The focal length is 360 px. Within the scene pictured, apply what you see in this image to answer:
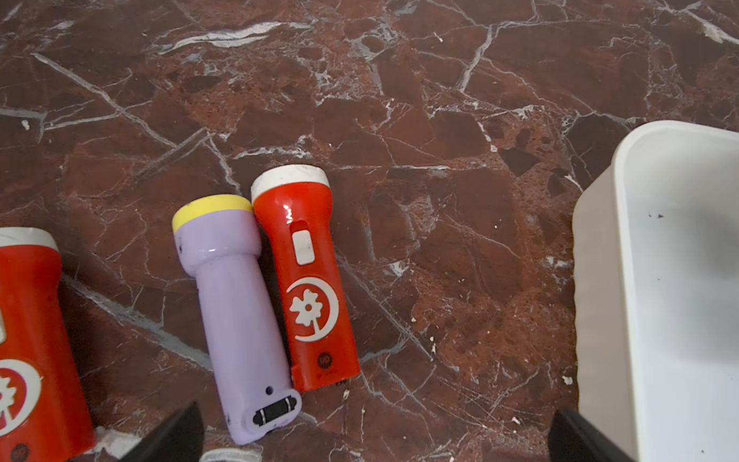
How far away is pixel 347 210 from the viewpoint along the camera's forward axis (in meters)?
0.25

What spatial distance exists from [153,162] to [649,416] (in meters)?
0.36

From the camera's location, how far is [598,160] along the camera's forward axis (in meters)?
0.28

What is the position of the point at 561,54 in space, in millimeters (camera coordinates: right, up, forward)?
(173, 149, 320)

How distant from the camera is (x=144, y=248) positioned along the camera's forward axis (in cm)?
23.4

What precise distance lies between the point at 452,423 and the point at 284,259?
0.436 feet

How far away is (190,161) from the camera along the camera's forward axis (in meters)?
0.26

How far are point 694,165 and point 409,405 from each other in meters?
0.24

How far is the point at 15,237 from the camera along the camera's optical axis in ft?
0.62

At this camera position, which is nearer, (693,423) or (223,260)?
(223,260)

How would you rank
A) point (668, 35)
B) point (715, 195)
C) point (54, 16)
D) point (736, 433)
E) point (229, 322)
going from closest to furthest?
point (229, 322)
point (736, 433)
point (715, 195)
point (54, 16)
point (668, 35)

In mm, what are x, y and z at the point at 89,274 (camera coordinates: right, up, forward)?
(-174, -25, 226)

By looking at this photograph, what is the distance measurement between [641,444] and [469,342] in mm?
94

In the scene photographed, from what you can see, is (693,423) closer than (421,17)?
Yes

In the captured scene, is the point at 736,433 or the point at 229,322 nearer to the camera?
the point at 229,322

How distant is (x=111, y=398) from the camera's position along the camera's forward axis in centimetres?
20.4

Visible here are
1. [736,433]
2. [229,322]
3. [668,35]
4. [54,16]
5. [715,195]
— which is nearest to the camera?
[229,322]

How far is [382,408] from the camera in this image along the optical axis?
0.698ft

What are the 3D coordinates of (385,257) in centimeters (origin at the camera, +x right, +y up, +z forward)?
(1.1, -1.6, 24.4)

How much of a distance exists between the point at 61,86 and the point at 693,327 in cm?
48.1

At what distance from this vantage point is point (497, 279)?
24.5 cm

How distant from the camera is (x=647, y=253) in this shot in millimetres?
259

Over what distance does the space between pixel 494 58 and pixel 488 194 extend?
0.13 metres
